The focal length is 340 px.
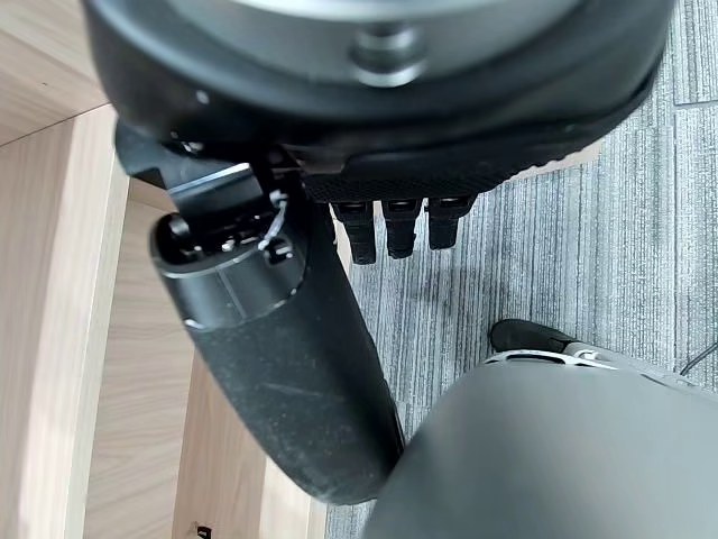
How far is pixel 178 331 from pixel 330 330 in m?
0.734

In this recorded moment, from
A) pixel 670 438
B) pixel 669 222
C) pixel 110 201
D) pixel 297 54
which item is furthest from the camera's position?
pixel 669 222

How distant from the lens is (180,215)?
68 mm

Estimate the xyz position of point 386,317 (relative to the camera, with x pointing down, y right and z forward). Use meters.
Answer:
(0.073, 0.057, 0.667)

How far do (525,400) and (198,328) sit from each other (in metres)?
0.118

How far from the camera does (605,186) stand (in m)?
0.523

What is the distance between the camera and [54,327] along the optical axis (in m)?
0.334

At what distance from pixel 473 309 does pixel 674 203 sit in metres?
0.312

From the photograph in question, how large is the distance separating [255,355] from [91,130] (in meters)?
0.402

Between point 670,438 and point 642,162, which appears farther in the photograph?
point 642,162

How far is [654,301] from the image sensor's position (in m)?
0.482

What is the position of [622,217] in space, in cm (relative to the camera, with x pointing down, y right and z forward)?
(-9.3, 39.3, 50.9)

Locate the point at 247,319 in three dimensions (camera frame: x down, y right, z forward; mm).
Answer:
(8, -21, 67)

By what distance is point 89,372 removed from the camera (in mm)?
313

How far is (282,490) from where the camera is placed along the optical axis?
24.43 inches

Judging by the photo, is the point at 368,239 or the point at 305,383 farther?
the point at 368,239

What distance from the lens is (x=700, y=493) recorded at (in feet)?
0.326

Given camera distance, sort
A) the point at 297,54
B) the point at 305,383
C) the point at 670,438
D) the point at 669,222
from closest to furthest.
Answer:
the point at 297,54 → the point at 305,383 → the point at 670,438 → the point at 669,222

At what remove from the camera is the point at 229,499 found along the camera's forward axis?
26.29 inches

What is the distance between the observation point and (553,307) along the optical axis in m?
0.538

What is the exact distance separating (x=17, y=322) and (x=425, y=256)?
57.1 cm

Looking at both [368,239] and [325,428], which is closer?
[325,428]

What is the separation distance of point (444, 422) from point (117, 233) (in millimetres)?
347
